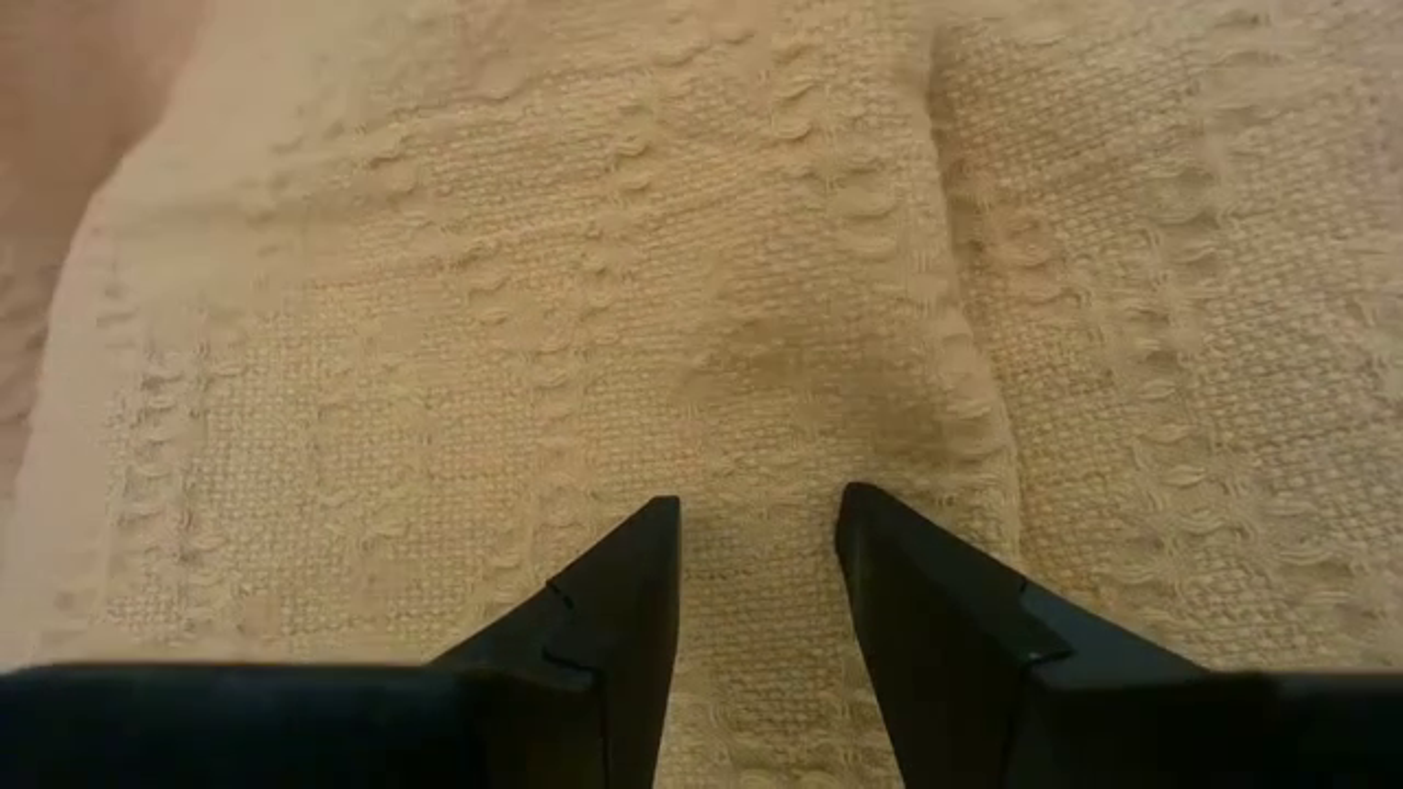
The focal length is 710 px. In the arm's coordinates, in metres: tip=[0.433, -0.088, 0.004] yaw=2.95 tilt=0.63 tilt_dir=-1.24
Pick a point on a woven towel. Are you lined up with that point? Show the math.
Woven towel: pixel (724, 286)
Going straight down, the gripper lands at: (777, 525)
Offset right in the picture ≈ -0.008 m
Offset up in the picture ≈ 0.039 m
Picture right, in the arm's axes = (cos(yaw), sin(yaw)) = (cos(2.95), sin(2.95)) = (-0.982, 0.190)
Picture up, in the arm's axes = (-sin(yaw), cos(yaw)) = (-0.190, -0.982)
Move = offset right × picture right + offset up × picture up = -0.008 × (-0.982, 0.190) + 0.039 × (-0.190, -0.982) = (0.000, -0.040) m
Goal = tip + move = (0.433, -0.088) + (0.000, -0.040) = (0.433, -0.128) m
Distance to move = √(0.000² + (-0.040)²) = 0.040 m
Lined up (within 0.02 m)? 0.040 ≥ 0.02, so no
